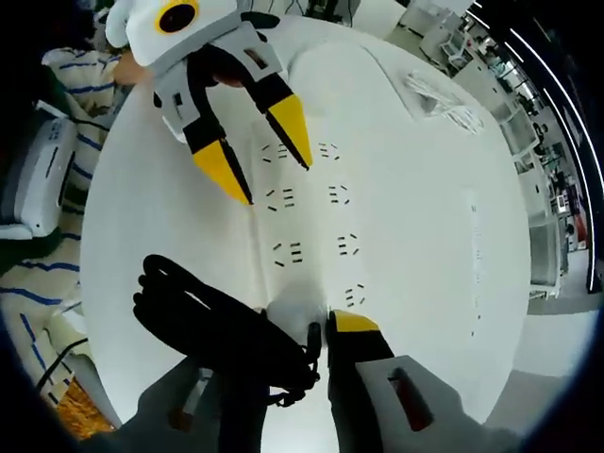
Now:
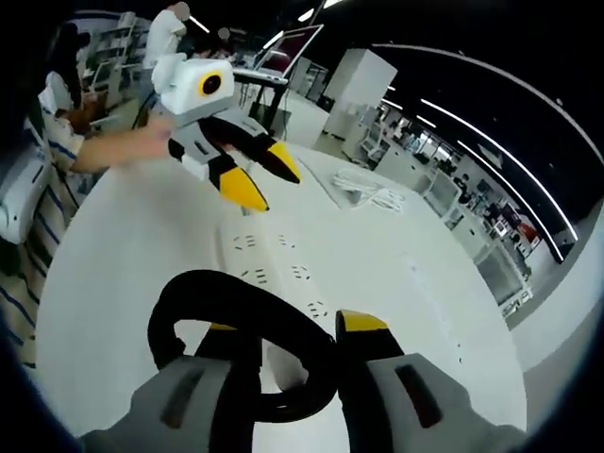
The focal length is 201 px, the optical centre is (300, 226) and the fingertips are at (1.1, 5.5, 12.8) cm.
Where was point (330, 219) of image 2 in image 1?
[395, 127]
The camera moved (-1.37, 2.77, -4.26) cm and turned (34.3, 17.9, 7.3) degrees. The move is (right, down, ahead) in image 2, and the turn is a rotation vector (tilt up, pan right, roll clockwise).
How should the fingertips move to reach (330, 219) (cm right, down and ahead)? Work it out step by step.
Same point in image 1: (395, 127)
Lens distortion: too large to triangulate
Depth ≈ 37.2 cm
Right of the camera ≈ 5.7 cm
Down from the camera ≈ -1.2 cm
Offset = (right, down, depth) - fingertips = (5.7, -1.2, 37.2) - (1.1, 5.5, 12.8) = (4.6, -6.7, 24.4) cm
Would the fingertips close on that exact spot? no
